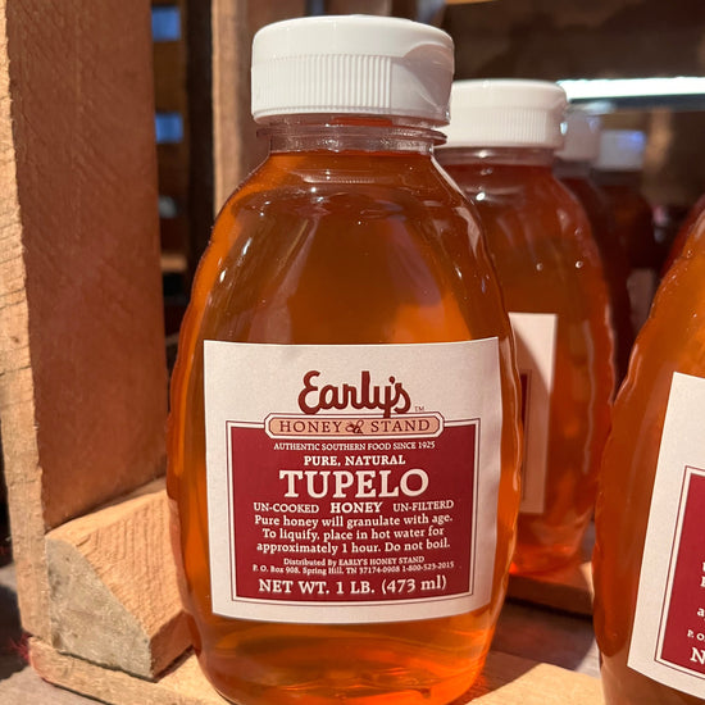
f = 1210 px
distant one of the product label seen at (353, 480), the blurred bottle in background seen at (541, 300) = blurred bottle in background
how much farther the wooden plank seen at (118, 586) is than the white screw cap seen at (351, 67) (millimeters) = 38
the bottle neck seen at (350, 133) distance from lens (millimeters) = 271
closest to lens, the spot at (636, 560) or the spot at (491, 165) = spot at (636, 560)
